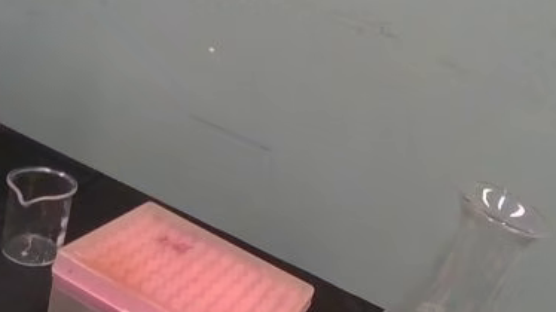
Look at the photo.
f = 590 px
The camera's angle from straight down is 68°.
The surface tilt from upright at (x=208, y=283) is 89°.
